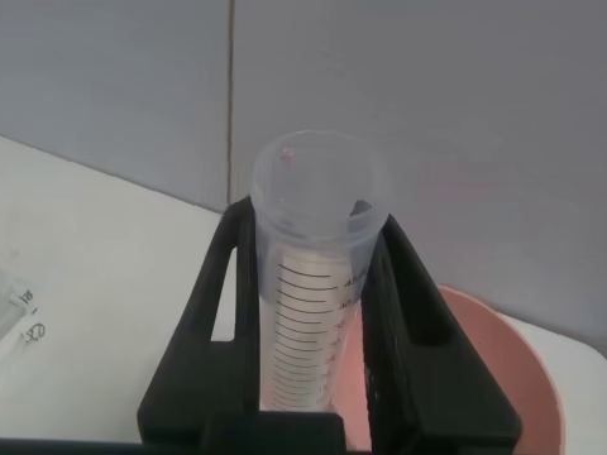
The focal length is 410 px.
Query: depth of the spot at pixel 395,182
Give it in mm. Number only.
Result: 345
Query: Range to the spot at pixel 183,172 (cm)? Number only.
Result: 41.8
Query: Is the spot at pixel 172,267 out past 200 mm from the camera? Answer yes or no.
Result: yes
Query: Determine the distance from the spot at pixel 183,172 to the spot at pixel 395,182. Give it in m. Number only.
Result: 0.213
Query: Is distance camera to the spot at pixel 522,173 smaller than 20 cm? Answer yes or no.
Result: no
